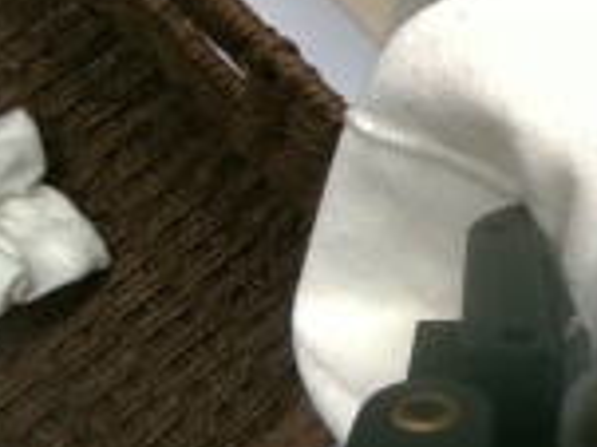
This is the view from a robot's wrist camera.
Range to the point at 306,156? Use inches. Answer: 10.5 in from the camera.
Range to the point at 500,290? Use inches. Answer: 3.3 in from the camera.
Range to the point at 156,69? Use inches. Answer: 13.8 in from the camera.
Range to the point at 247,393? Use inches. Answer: 12.6 in from the camera.
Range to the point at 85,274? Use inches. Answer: 12.2 in from the camera.
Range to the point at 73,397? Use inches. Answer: 12.5 in from the camera.
